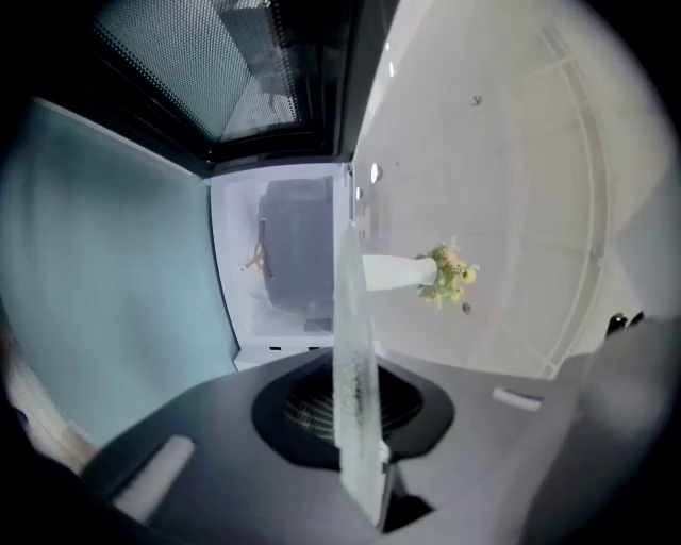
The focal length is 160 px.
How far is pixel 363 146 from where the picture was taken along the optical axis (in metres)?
4.30

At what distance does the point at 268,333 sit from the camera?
28.8cm

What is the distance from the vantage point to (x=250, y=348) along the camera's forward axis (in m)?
0.28

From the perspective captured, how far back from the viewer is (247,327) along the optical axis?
0.914 ft

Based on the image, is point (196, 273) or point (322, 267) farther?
point (322, 267)

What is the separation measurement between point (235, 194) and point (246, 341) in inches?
10.99

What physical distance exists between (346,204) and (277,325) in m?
0.27

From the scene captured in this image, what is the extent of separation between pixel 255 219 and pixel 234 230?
0.09m

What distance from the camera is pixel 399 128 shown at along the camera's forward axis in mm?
3120

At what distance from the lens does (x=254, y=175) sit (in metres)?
0.21

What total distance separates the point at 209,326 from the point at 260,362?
0.383ft

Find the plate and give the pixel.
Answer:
(351, 352)

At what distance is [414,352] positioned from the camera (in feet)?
10.80

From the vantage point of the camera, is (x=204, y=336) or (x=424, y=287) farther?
(x=424, y=287)

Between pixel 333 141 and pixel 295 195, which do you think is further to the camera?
pixel 295 195

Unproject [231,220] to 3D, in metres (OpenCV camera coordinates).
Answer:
(-0.198, -0.087, 0.243)

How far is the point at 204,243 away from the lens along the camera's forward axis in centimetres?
21.2

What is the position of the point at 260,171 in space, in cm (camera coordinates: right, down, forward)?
(-12.8, -15.1, 20.8)
